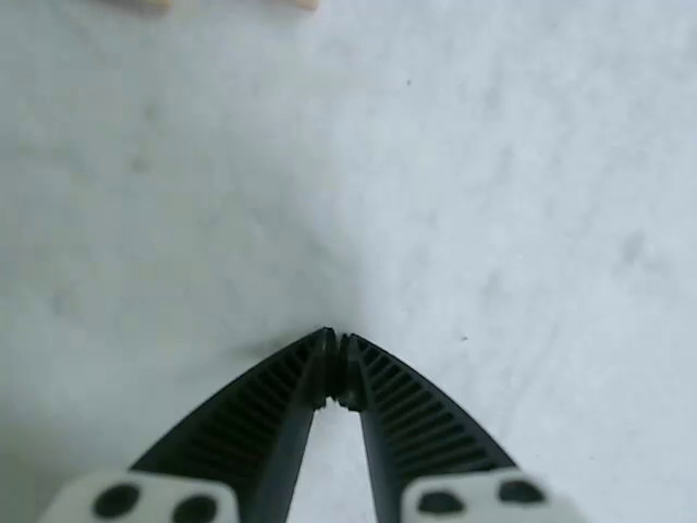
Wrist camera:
Query: Which is nearer to the camera, would you say: the spot at pixel [695, 366] or the spot at pixel [597, 98]?
Result: The spot at pixel [597, 98].
Query: State how much farther from the camera the spot at pixel [123, 399] is than the spot at pixel [191, 441]. (in cm)
Result: Approximately 4.7 centimeters.
Query: Find the distance between the spot at pixel [543, 342] and the camera. (in cm)
Result: Approximately 14.7 centimeters.
Query: What is the depth value of the spot at pixel [225, 167]? (in cm)
Result: Approximately 12.3 centimeters.
Query: What's the depth to the spot at pixel [606, 470]? (in cm)
Result: Approximately 16.2 centimeters.
Query: In the actual world, the spot at pixel [225, 167] is how far from the spot at pixel [191, 441]? (in cm)
Result: Approximately 6.5 centimeters.
Query: How far apart, point to point, are the spot at pixel [543, 342] and the spot at pixel [695, 366]? (in cm)
Result: Approximately 5.1 centimeters.
Query: Find the distance between the spot at pixel [123, 399] and the spot at pixel [606, 470]. (in cm)
Result: Approximately 15.1 centimeters.
